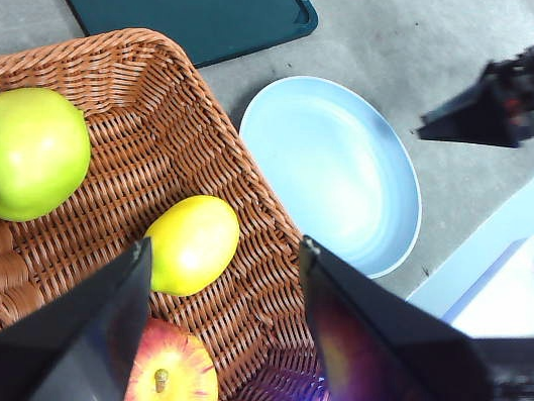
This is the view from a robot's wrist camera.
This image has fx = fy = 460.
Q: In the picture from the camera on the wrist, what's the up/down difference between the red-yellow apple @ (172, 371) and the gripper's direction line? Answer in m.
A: down by 0.115
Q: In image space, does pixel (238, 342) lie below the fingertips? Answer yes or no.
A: yes
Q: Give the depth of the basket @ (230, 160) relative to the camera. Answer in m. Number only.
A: 0.339
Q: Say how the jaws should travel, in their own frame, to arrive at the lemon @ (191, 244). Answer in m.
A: left by 0.022, down by 0.077 and forward by 0.132
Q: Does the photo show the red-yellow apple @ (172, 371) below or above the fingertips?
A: below
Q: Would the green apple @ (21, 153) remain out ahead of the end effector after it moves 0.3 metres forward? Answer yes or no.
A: no
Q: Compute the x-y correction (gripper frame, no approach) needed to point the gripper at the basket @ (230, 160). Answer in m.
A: right by 0.003 and down by 0.047
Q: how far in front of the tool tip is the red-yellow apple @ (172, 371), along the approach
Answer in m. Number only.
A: 0.070
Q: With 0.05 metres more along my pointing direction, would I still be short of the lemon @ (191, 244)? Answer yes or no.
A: yes
